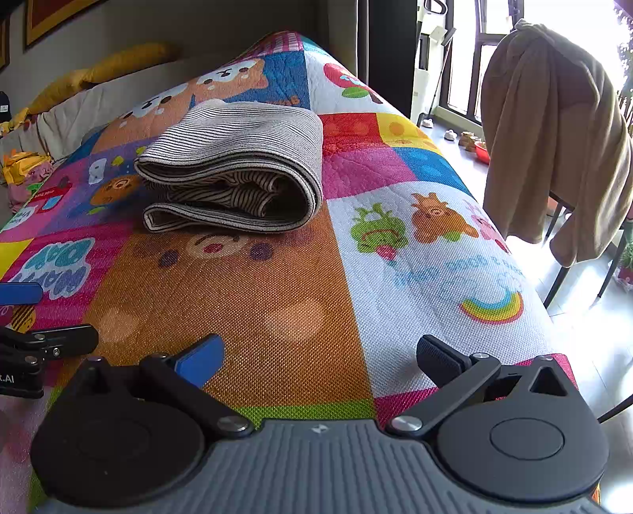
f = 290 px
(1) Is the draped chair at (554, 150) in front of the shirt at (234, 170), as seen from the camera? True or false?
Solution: false
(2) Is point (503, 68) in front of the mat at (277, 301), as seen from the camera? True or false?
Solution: false
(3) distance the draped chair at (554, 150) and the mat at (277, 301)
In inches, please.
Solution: around 36.2in
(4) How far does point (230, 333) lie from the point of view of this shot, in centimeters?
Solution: around 16.3cm
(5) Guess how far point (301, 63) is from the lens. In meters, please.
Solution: around 0.418m
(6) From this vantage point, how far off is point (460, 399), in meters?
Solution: around 0.065m
